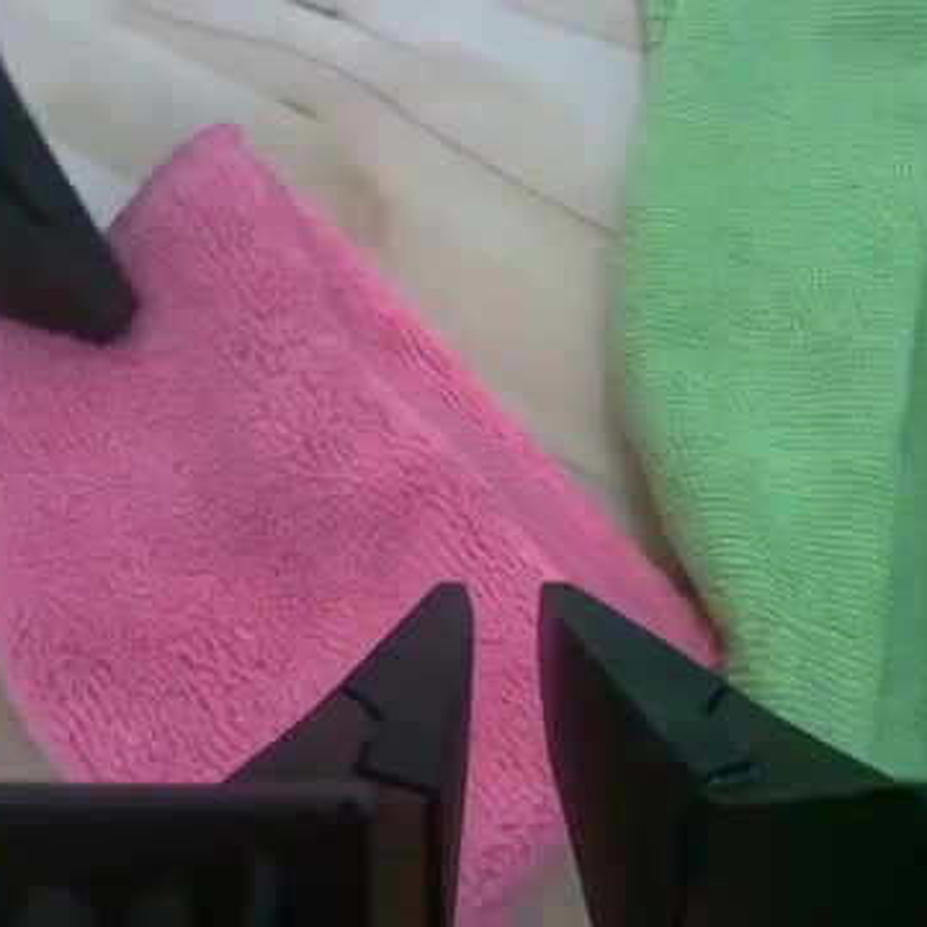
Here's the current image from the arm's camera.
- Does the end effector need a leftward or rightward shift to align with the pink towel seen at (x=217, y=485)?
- left
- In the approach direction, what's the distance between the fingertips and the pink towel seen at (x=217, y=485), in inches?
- 1.9 in
